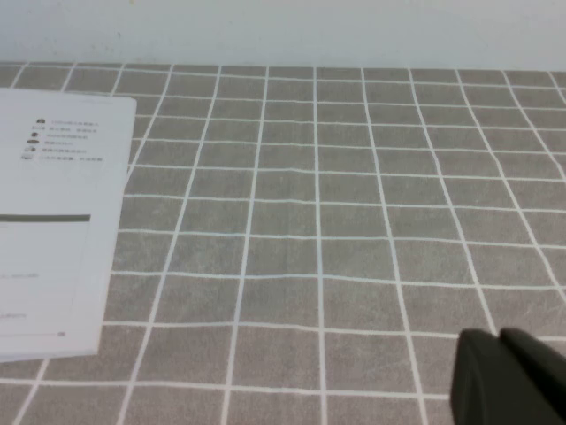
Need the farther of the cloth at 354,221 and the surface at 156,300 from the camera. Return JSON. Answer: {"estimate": "cloth at 354,221"}
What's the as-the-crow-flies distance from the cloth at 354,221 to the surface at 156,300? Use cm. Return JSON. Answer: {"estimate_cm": 14.6}
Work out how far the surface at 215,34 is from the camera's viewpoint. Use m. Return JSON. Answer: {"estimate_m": 0.540}
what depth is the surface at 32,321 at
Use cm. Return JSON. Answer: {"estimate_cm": 29.6}
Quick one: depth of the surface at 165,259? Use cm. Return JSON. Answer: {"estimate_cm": 34.1}
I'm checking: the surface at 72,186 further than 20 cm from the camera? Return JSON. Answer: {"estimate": true}
